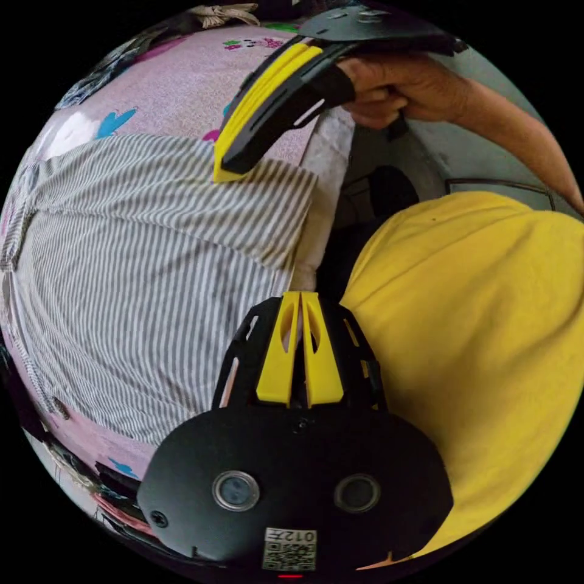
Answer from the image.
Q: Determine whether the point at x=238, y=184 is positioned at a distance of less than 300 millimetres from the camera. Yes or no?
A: Yes.
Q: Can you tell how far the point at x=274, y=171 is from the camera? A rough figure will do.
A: 222 millimetres.
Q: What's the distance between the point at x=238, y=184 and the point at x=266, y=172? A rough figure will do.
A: 49 millimetres.
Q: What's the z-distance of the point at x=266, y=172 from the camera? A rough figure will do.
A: 218 millimetres.
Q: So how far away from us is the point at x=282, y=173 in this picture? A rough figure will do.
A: 226 millimetres.
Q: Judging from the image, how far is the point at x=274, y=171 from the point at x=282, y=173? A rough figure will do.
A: 13 millimetres.
